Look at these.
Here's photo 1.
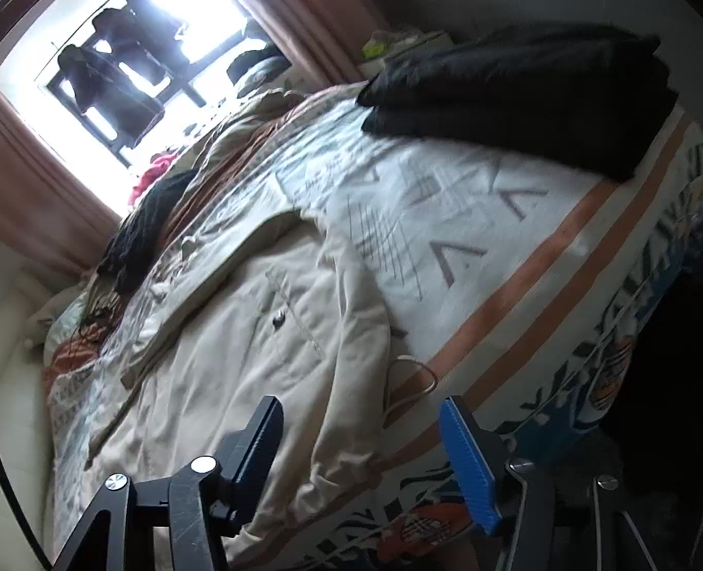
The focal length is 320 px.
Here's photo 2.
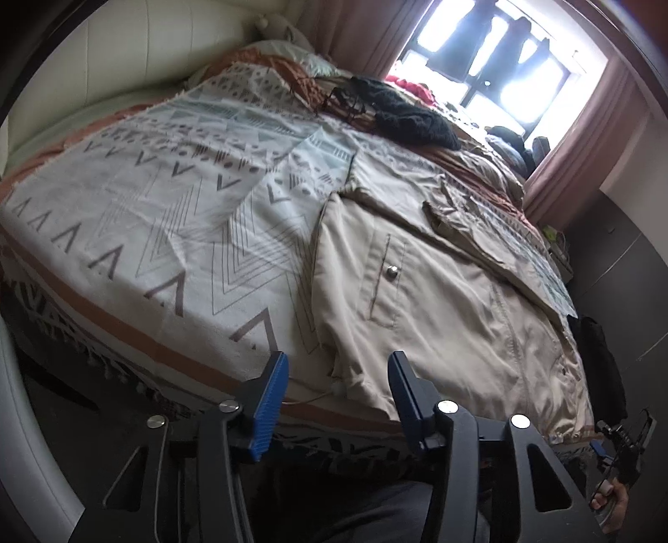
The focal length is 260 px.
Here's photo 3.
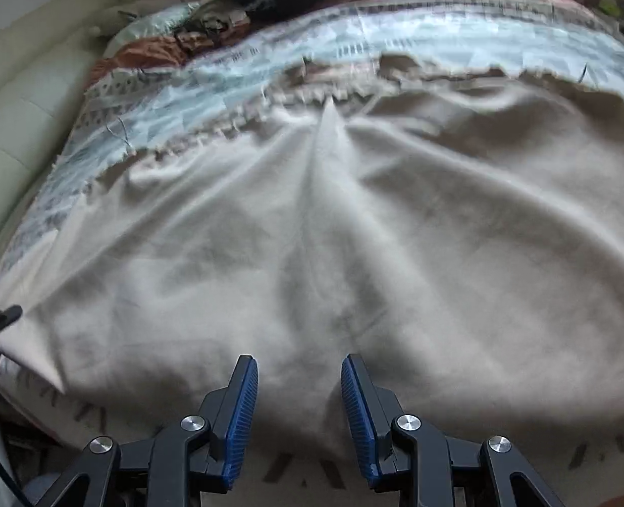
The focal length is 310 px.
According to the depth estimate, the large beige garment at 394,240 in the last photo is 0.16 m from the camera.
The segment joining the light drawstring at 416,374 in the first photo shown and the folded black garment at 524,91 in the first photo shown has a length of 0.23 m.
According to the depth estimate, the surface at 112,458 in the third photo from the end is 0.32 m from the camera.
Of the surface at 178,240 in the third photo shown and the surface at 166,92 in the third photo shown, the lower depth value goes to the surface at 178,240 in the third photo shown.
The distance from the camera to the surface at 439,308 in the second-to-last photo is 0.30 m.
